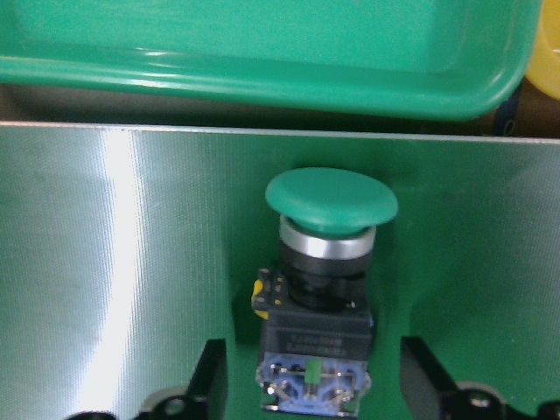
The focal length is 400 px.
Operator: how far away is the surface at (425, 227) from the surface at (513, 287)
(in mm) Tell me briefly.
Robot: Looks like 41 mm.
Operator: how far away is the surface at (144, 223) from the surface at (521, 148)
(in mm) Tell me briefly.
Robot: Looks like 133 mm.
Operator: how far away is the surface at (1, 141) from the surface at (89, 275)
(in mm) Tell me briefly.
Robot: Looks like 55 mm.
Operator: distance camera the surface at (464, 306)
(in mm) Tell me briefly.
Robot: The camera is 150 mm from the surface at (464, 306).
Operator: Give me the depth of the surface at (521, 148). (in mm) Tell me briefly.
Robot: The depth is 136 mm.
